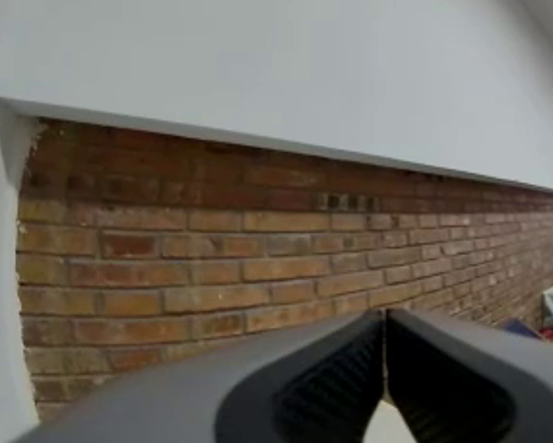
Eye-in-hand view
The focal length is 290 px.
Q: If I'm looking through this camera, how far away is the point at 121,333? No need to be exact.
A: roughly 0.61 metres
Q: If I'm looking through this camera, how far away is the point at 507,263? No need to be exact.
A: roughly 1.17 metres
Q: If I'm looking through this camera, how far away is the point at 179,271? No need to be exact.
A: roughly 0.66 metres
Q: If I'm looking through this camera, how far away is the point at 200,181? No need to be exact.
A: roughly 0.69 metres
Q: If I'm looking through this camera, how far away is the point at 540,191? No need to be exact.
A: roughly 1.42 metres
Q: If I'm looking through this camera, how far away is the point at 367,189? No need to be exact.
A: roughly 0.86 metres
